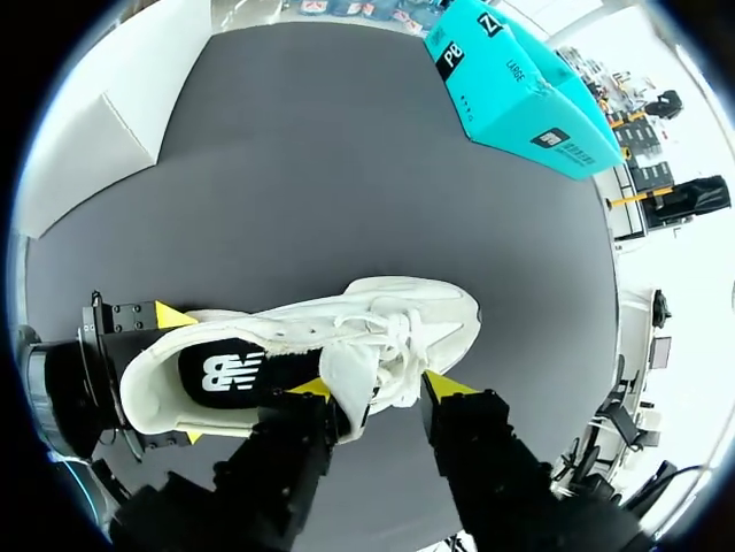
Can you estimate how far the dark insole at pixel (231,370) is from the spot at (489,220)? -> 12.9 in.
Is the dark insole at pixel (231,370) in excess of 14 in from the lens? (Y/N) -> N.
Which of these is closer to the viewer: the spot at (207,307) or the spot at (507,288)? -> The spot at (207,307).
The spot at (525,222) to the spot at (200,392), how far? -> 17.5 in.
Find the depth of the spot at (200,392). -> 5.3 in.
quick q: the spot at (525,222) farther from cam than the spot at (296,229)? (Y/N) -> Y.
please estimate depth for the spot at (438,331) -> 6.8 in.
